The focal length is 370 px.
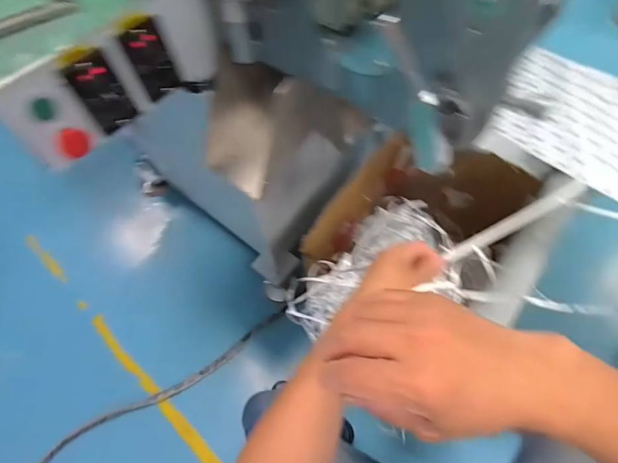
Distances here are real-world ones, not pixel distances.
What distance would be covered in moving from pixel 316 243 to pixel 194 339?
44.42 inches

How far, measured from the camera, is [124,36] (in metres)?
0.451

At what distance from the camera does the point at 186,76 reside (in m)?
0.550

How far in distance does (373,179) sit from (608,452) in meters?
0.908

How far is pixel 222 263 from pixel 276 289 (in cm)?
34.3

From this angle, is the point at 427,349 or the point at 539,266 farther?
the point at 539,266

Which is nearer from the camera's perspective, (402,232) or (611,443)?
(611,443)

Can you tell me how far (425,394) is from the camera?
214 millimetres

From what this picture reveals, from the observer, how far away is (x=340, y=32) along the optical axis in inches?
15.45

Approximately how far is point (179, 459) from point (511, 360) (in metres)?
1.267

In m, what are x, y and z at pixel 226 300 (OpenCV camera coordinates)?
(-0.361, 0.297, 1.635)

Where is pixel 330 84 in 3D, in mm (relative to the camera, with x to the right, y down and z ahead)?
(27, -186, 461)

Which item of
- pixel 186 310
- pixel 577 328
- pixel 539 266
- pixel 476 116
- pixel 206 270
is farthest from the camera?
pixel 186 310

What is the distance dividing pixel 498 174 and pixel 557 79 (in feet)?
1.596

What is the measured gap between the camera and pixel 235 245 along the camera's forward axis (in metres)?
1.473

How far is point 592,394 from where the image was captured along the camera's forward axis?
8.77 inches

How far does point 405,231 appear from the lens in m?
0.691

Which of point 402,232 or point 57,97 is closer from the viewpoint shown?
point 57,97

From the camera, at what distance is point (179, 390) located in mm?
1162

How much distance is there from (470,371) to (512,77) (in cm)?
53.0

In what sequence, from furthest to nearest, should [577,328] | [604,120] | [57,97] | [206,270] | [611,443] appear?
[206,270], [577,328], [604,120], [57,97], [611,443]

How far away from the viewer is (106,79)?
1.537ft

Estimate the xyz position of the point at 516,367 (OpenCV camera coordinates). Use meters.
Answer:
(0.122, 0.079, 0.224)
